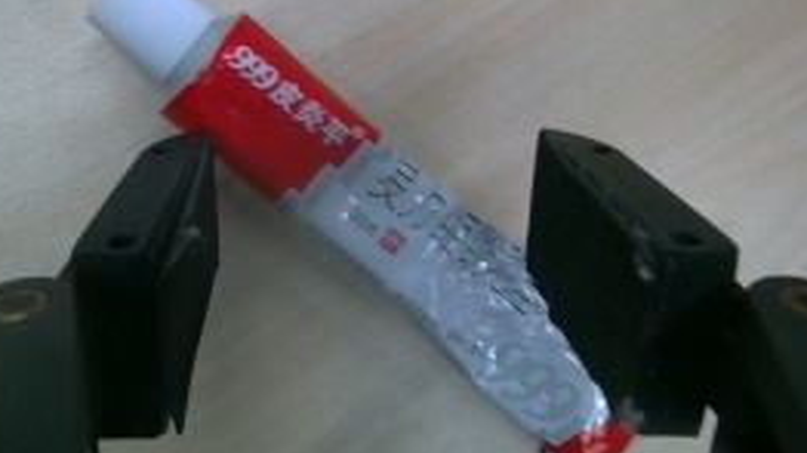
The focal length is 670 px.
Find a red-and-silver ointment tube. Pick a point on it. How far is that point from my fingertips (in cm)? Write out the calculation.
Where the fingertips would meet: pixel (368, 183), depth: about 11.4 cm
Red-and-silver ointment tube: pixel (294, 137), depth: about 10.8 cm
Forward = object depth - fingertip depth = 10.8 - 11.4 = -0.6 cm
Right of the fingertips: about -1.2 cm
Down from the fingertips: about -0.8 cm
Distance = sqrt(forward^2 + right^2 + down^2) = sqrt((-0.6)^2 + (-1.2)^2 + (-0.8)^2) = 1.6 cm
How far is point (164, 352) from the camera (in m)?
0.07
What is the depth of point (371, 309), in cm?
13.0
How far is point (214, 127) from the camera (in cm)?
10.9
